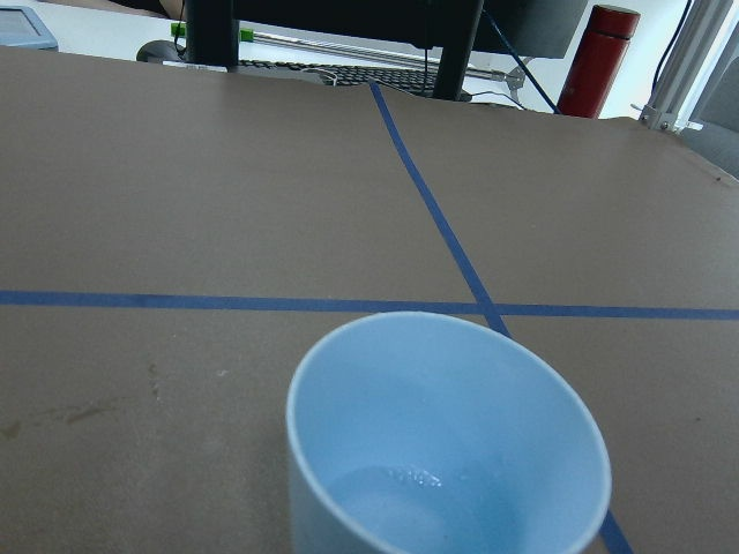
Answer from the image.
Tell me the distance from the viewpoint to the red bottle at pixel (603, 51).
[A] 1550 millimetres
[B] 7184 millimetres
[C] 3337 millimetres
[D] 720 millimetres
D
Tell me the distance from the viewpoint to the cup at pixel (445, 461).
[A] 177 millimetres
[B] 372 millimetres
A
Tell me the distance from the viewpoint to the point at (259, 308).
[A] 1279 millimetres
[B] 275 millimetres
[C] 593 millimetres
B
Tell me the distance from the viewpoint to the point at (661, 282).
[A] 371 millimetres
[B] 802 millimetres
A
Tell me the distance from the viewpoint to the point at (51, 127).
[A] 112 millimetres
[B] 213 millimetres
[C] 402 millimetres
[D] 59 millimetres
C
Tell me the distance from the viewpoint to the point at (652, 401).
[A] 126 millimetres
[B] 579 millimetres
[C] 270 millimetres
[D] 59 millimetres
C
